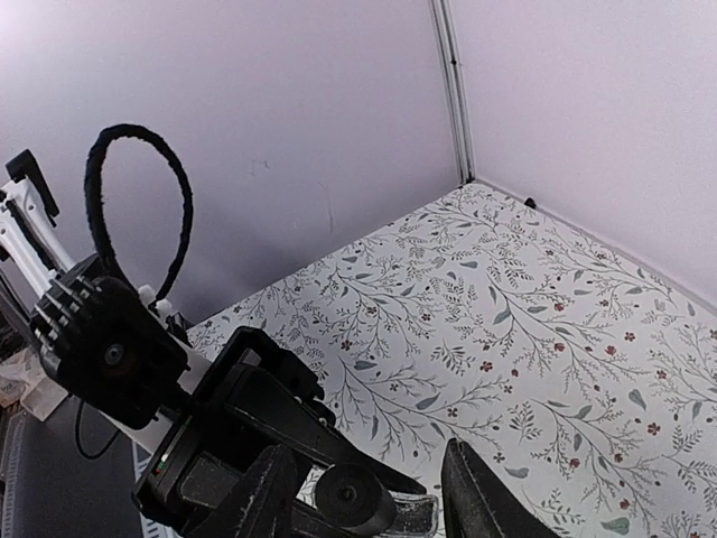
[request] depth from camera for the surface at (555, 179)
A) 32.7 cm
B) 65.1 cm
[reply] B)
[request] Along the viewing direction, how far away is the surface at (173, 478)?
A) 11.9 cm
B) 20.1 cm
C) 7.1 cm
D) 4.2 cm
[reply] A)
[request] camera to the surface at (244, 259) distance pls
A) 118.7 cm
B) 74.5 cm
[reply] B)
